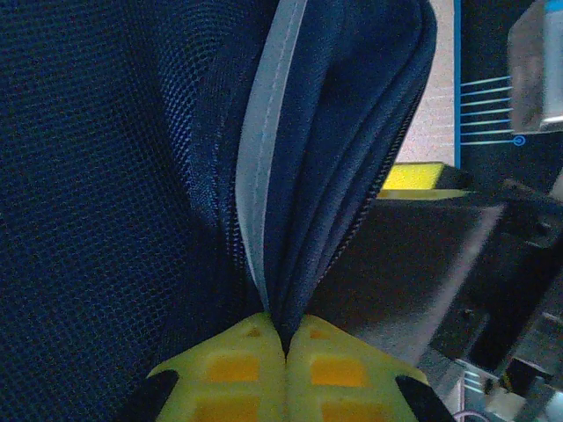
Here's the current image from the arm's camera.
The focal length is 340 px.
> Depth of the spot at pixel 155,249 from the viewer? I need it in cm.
11.1 centimetres
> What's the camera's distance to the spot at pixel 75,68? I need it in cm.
11.0 centimetres
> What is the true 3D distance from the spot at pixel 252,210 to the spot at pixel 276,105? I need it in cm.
2.9 centimetres
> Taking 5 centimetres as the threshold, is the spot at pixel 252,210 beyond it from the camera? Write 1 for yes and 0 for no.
1
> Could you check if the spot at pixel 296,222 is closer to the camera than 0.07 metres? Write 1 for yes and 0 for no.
0
